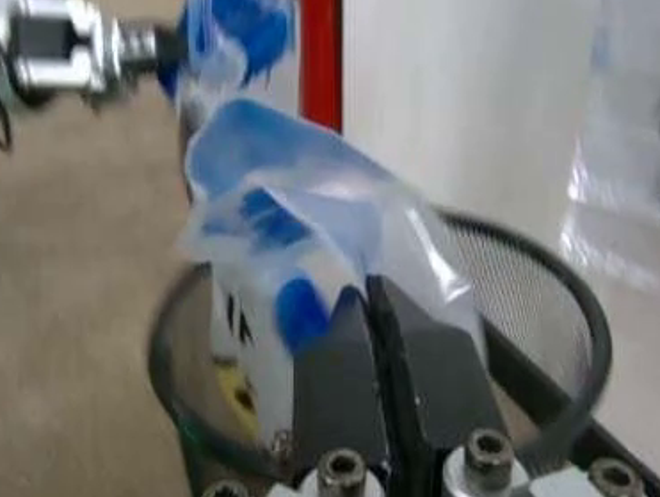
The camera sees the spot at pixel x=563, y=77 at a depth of 59.1 centimetres.
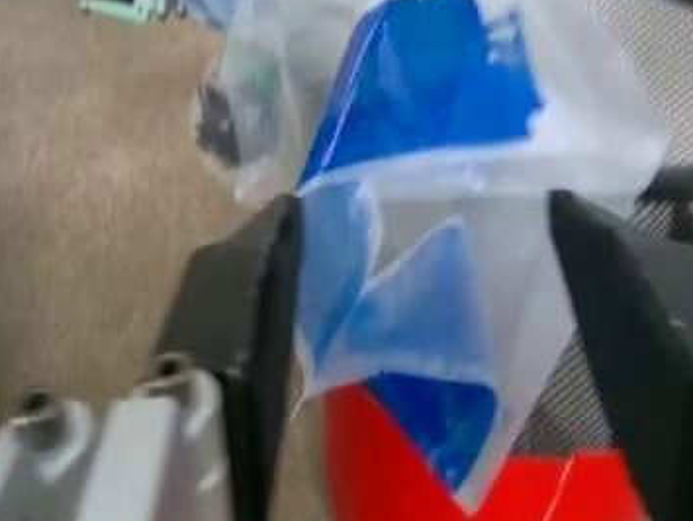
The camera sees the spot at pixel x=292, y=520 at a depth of 42.9 centimetres.
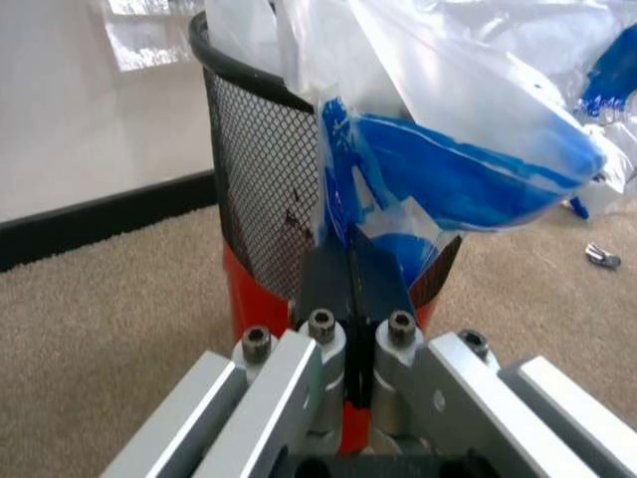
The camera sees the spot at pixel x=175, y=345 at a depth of 37.3 centimetres.
